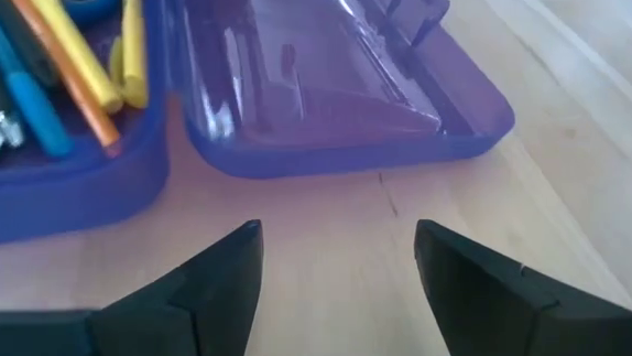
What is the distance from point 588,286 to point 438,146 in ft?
0.24

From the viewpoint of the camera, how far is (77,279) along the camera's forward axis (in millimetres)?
112

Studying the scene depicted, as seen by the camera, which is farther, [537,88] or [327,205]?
[537,88]

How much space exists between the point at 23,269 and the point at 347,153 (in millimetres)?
118

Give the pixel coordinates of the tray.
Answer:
(61,181)

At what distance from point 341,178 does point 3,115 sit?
12.6cm

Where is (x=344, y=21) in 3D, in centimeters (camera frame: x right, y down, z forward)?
(1.7, -9.5, 21.7)

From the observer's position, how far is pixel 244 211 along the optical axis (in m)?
0.13

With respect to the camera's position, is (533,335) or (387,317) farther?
(387,317)

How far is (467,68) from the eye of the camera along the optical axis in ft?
0.65

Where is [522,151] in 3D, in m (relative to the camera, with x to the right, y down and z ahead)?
(0.096, -0.012, 0.168)

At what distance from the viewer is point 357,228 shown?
13.4 centimetres

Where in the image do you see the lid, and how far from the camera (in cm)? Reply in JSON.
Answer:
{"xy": [335, 105], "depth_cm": 17.2}

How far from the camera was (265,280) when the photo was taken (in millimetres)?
118

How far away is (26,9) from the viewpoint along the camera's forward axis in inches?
5.20

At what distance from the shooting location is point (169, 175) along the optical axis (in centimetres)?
14.0

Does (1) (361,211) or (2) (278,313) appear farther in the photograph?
(1) (361,211)

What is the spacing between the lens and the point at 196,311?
5.8cm

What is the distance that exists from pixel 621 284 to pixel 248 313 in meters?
0.14
